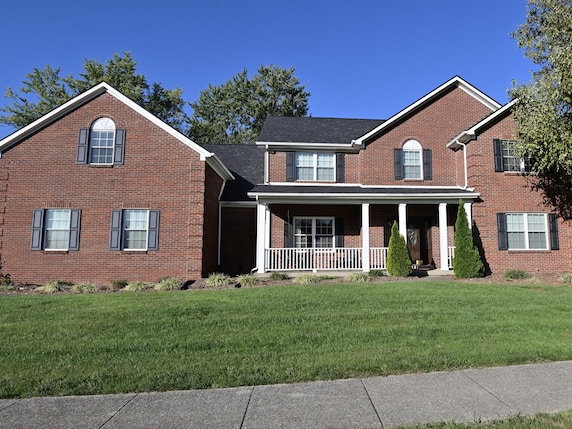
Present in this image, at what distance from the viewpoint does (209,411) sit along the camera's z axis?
12.1ft

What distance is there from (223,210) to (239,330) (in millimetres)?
10221

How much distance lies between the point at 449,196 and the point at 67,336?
1277 cm

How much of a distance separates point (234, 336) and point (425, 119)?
13.9 m

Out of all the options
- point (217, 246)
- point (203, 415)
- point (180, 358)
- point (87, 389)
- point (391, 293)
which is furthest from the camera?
point (217, 246)

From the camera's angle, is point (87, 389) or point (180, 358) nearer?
point (87, 389)

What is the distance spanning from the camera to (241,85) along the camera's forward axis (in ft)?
132

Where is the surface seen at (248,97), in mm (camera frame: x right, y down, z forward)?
(-4075, -12809, 40498)

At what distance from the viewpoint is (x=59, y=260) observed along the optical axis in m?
12.8

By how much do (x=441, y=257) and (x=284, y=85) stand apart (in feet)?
102

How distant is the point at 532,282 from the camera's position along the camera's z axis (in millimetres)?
11477

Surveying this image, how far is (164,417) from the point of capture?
11.7 feet

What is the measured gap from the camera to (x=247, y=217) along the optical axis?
1629cm

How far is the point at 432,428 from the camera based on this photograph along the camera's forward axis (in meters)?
3.18

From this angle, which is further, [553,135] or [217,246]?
[217,246]

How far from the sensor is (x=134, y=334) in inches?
252

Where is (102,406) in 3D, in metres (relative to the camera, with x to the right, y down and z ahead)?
(-1.90, 1.99, 3.88)

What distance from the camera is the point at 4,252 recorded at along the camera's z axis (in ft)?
41.9

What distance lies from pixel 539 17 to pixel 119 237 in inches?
675

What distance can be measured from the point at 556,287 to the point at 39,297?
573 inches

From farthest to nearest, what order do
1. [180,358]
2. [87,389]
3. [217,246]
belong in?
[217,246] > [180,358] > [87,389]

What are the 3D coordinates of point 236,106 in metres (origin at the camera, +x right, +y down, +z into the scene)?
(-5.35, -11.73, 40.22)

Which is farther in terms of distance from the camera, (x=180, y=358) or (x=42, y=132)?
(x=42, y=132)
